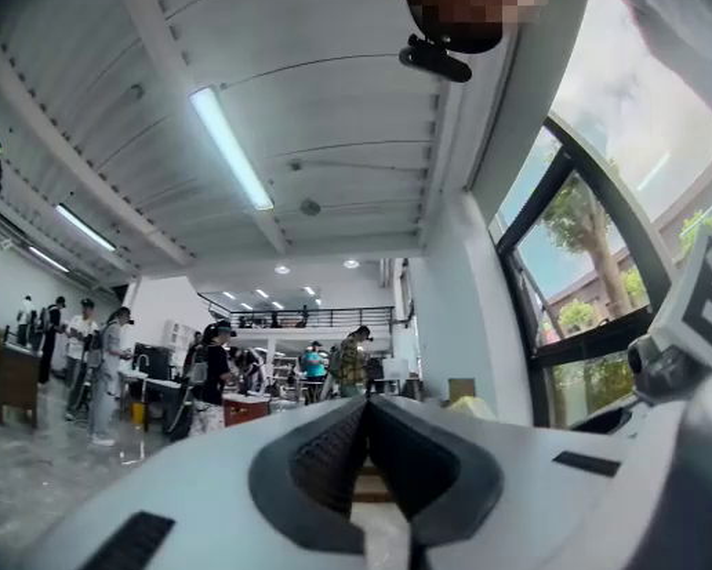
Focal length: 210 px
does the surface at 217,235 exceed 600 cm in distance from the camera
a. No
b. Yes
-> a
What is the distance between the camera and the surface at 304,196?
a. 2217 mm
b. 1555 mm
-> a
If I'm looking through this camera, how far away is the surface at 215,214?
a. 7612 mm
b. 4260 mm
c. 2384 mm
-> c
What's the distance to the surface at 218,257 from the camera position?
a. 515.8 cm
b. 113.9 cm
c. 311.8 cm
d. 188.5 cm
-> c
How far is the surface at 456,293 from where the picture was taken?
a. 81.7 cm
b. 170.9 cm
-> b
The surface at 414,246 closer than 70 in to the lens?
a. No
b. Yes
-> a
